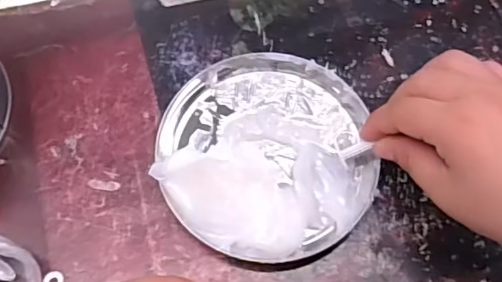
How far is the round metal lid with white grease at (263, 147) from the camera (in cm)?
31.9
